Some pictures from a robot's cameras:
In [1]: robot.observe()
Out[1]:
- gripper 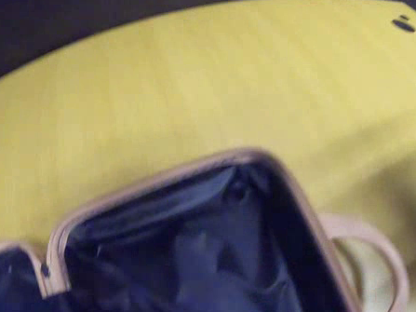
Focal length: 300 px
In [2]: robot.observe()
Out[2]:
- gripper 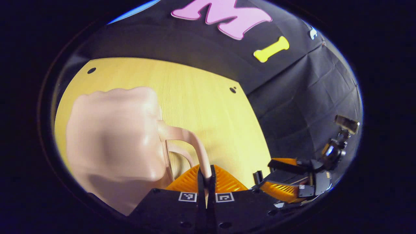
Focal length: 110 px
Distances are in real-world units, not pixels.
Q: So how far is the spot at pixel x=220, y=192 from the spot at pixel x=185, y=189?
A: 33 millimetres.
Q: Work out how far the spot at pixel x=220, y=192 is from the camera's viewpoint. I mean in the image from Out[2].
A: 69 millimetres.
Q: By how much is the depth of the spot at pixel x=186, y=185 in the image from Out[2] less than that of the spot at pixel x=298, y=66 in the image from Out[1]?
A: 333 millimetres.
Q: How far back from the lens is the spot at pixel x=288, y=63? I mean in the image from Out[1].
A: 418 millimetres.
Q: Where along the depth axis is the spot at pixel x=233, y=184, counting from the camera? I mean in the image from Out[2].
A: 81 millimetres.
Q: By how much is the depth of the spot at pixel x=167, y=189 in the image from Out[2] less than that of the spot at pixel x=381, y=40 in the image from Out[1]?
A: 374 millimetres.
